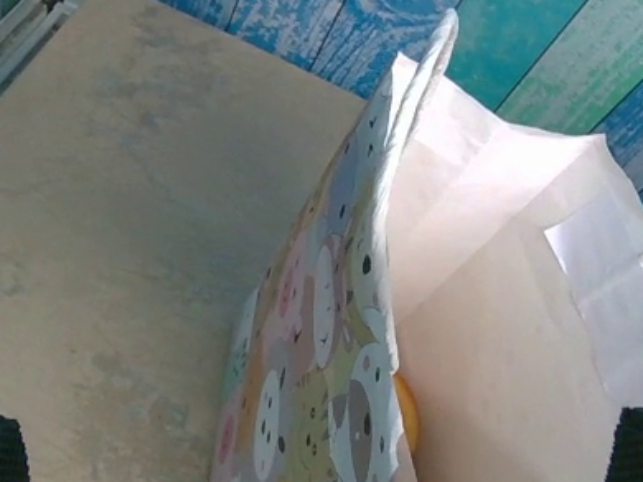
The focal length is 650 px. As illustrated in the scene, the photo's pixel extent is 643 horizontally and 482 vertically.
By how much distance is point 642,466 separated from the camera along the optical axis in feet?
0.286

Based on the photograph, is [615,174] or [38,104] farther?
[38,104]

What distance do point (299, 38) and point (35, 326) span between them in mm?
385

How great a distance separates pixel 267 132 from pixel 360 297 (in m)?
0.397

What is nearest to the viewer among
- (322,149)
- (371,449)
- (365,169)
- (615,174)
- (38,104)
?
(371,449)

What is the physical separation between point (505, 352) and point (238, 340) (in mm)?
181

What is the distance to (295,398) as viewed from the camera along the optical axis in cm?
26.7

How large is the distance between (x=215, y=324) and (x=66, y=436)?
0.124m

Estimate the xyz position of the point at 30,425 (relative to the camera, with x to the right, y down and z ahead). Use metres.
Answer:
(-0.176, 0.111, 0.387)

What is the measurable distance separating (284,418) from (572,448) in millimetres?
131

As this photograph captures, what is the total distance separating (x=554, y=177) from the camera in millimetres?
311

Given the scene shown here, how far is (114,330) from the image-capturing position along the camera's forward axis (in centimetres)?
43.8

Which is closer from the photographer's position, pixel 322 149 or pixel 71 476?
pixel 71 476

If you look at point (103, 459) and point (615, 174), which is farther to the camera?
point (103, 459)

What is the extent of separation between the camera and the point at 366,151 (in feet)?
0.824

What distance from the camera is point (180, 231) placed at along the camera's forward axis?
497 mm

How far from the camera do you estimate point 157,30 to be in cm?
60.3

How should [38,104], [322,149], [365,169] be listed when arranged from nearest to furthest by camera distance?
[365,169], [38,104], [322,149]

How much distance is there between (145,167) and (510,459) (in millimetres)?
348

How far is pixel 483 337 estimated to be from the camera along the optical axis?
36.4 centimetres

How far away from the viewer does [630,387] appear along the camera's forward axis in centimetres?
27.1

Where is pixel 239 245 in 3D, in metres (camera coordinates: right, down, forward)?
(-0.065, 0.003, 0.512)

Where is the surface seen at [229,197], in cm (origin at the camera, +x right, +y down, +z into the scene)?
(-7.6, -3.6, 53.3)
